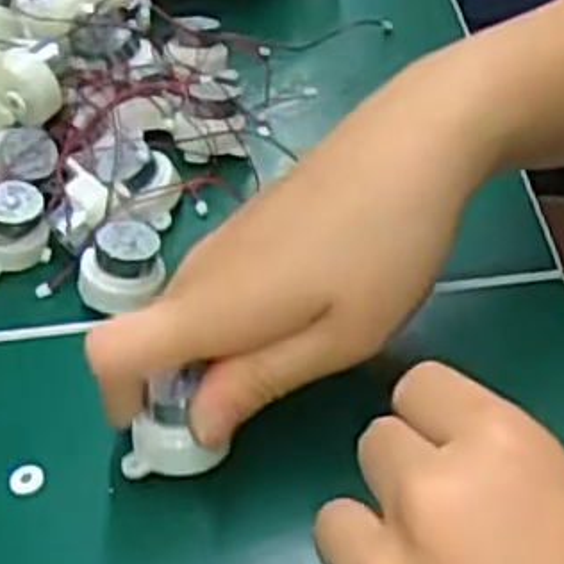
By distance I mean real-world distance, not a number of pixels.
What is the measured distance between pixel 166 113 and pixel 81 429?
6.64 inches

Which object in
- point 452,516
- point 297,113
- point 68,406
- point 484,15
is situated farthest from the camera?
point 484,15

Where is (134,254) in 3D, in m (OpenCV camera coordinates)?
(-0.055, -0.010, 0.399)

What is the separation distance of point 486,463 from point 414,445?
29 millimetres

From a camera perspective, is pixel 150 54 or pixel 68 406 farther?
pixel 150 54

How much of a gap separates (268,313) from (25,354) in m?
0.125

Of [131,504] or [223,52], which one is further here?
[223,52]

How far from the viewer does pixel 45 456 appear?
0.368 metres

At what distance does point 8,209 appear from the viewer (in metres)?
0.424

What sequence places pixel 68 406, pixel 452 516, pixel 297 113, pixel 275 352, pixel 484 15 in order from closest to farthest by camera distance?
pixel 452 516 → pixel 275 352 → pixel 68 406 → pixel 297 113 → pixel 484 15

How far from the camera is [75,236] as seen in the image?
0.426 metres

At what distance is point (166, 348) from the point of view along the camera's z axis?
0.326m

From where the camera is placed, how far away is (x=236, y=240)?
0.340 metres

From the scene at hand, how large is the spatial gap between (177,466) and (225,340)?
0.151ft

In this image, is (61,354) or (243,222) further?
(61,354)

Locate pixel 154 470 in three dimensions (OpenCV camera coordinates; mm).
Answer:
(-40, 59, 343)

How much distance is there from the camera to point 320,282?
32.5 cm

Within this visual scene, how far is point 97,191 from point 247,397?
0.433ft

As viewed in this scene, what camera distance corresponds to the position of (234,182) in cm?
47.4

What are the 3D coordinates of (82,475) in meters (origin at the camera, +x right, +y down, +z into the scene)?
(-0.066, 0.064, 0.361)

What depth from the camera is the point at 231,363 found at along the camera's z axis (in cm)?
33.0

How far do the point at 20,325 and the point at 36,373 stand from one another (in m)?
0.026

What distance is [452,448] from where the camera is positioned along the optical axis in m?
0.262
